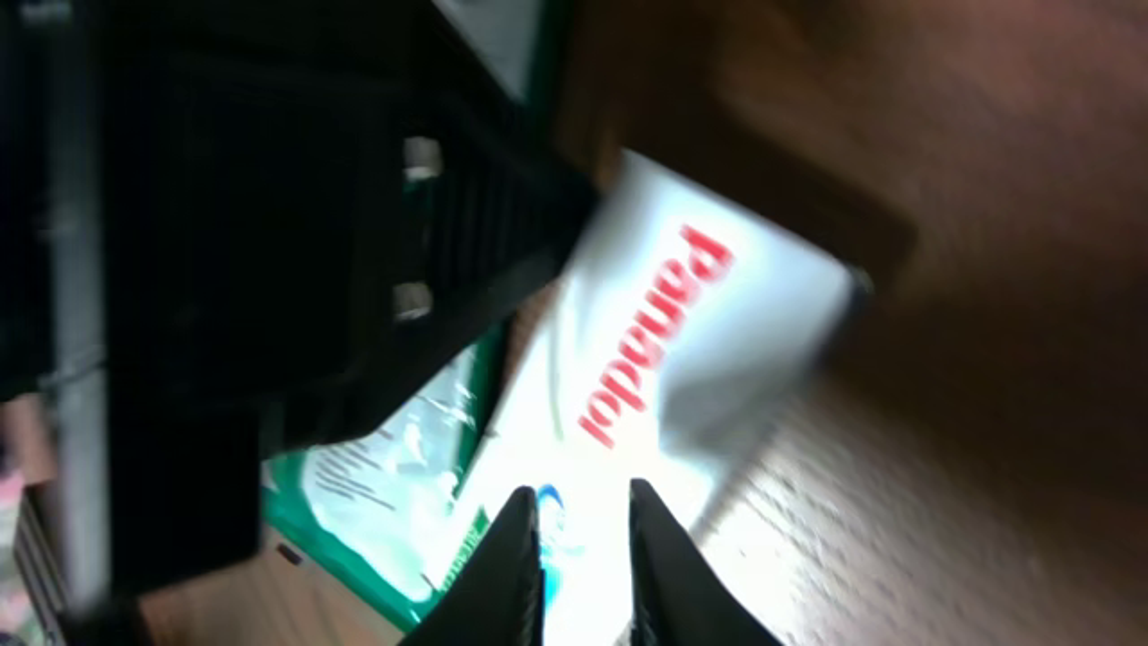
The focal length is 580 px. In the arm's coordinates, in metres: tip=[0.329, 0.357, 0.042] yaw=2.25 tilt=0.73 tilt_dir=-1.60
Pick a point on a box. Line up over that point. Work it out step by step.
Box: at (691, 361)
Spot straight below the gripper: (678, 479)
Offset right in the image ≈ 0.005 m
Offset up in the image ≈ 0.027 m
Image right, in the arm's axes = (cos(yaw), sin(yaw)) = (cos(2.25), sin(2.25)) = (-0.628, 0.778)
Image up, in the arm's axes = (-sin(yaw), cos(yaw)) = (-0.778, -0.628)
Move = offset right × image right + offset up × image up = 0.005 × (-0.628, 0.778) + 0.027 × (-0.778, -0.628) = (-0.024, -0.013) m
Goal = tip + move = (0.329, 0.357) + (-0.024, -0.013) = (0.305, 0.344) m
Length of the move = √((-0.024)² + (-0.013)²) = 0.027 m
Already lined up (within 0.02 m)? 0.027 ≥ 0.02, so no
